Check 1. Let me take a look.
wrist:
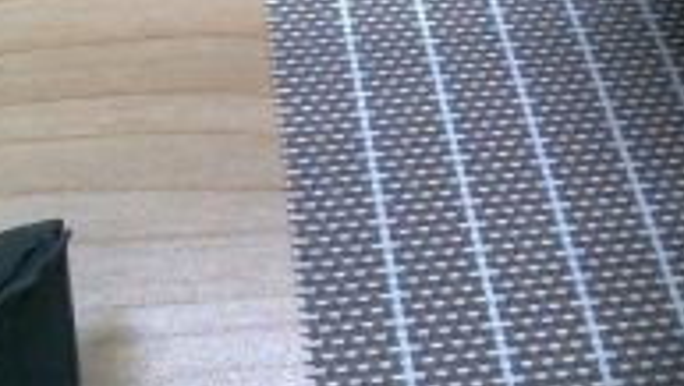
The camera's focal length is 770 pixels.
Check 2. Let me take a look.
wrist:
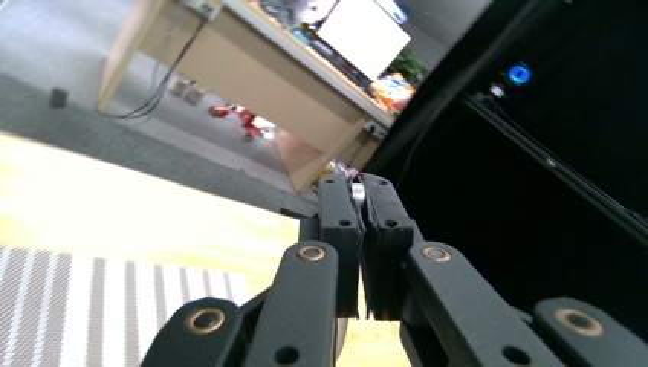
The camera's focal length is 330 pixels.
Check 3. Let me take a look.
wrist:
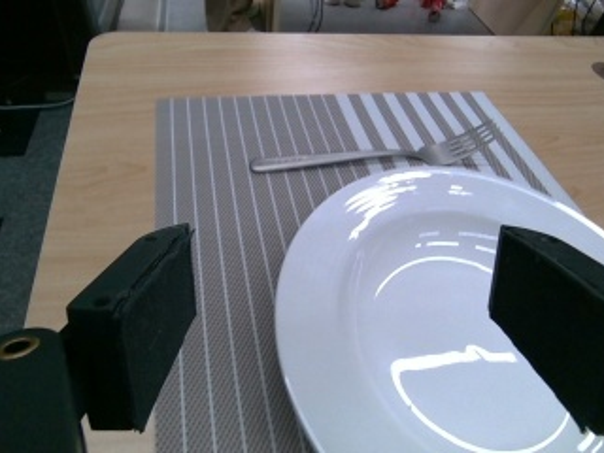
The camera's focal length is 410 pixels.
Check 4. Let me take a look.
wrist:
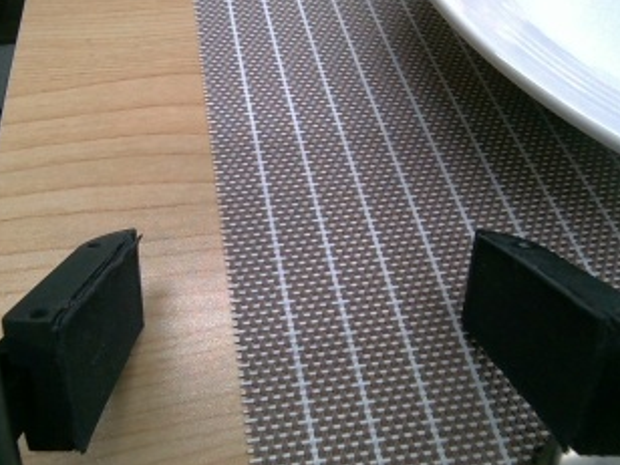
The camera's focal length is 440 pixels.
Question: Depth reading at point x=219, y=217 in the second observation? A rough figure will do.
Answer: 390 mm or so.

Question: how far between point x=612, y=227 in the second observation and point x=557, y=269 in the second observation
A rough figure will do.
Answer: Best guess: 207 mm.

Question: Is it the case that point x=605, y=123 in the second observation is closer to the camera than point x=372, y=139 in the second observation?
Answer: Yep

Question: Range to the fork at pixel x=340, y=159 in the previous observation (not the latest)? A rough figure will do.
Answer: 303 mm or so.

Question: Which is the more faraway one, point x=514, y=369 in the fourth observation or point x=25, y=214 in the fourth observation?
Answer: Point x=25, y=214 in the fourth observation is the more distant one.

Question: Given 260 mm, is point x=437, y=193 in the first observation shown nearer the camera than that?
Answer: Yep

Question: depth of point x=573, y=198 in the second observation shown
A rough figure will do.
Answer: Maybe 1106 mm.

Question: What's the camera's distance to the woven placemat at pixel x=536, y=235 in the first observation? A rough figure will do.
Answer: Around 111 mm.

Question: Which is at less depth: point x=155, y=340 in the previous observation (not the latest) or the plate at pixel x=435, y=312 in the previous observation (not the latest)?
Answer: Point x=155, y=340 in the previous observation (not the latest) is closer to the camera.

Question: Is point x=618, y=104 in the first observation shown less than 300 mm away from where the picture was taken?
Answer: Yep

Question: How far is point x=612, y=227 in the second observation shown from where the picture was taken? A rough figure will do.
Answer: That's 1021 mm.

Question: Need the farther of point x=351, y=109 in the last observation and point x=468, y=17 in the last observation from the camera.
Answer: Point x=351, y=109 in the last observation is more distant.

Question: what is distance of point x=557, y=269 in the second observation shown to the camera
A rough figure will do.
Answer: That's 1097 mm.

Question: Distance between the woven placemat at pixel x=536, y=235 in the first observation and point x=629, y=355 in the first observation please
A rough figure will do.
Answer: 21 mm or so.

